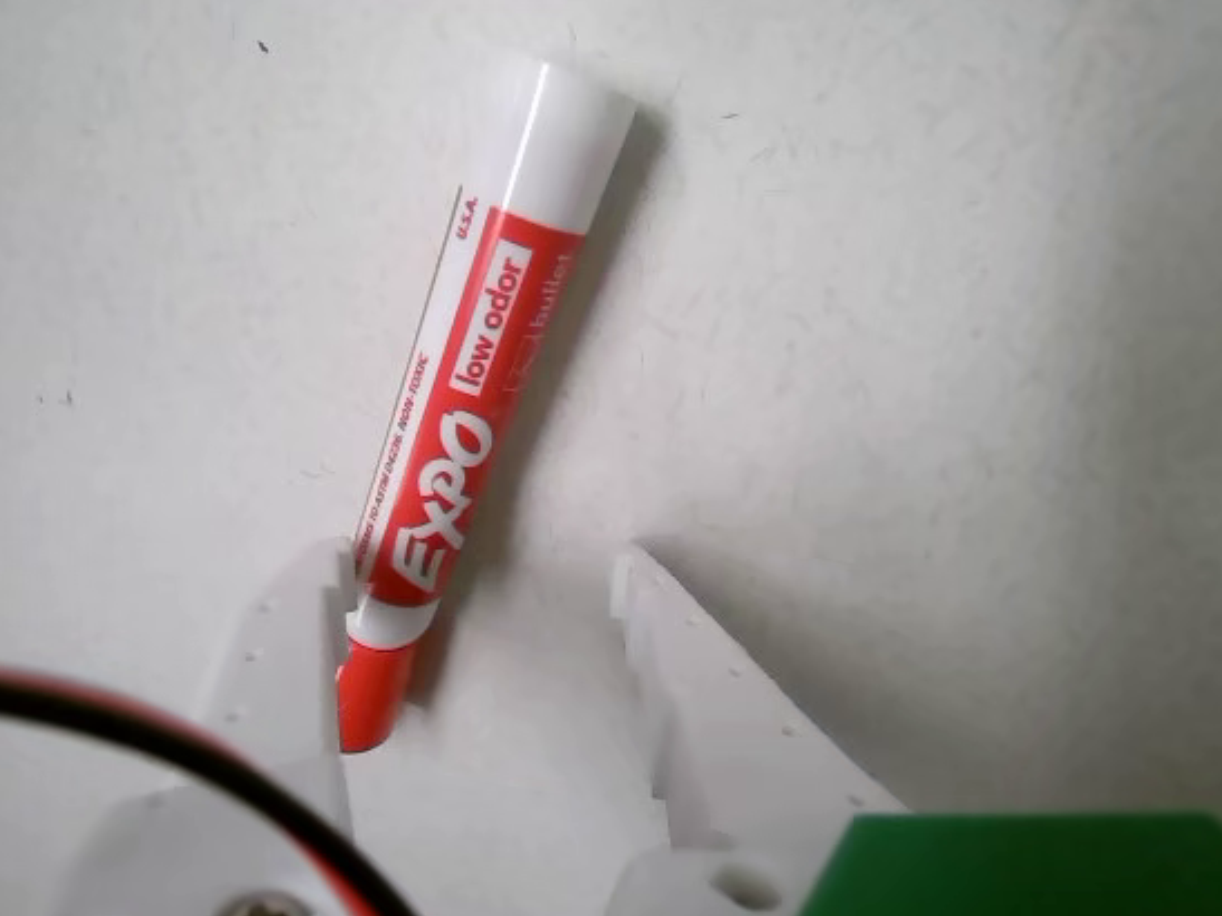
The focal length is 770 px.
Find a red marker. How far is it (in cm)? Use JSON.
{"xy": [530, 195], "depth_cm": 10.0}
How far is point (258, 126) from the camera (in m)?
0.126
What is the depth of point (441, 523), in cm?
12.2
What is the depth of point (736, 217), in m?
0.110
